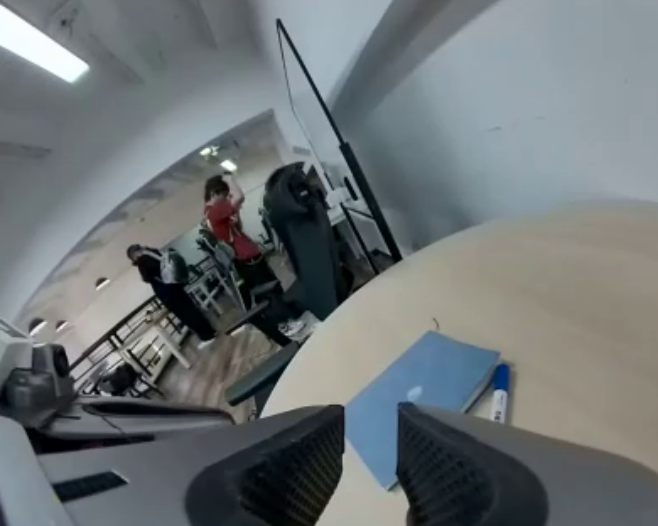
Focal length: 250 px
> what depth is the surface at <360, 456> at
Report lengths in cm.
about 27.1 cm
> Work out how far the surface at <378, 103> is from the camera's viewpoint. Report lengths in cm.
about 134.8 cm
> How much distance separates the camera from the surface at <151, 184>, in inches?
about 107.5 in
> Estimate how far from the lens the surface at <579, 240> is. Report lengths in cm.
about 38.2 cm
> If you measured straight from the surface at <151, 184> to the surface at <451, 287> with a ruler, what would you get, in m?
about 3.412 m
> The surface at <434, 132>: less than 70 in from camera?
yes
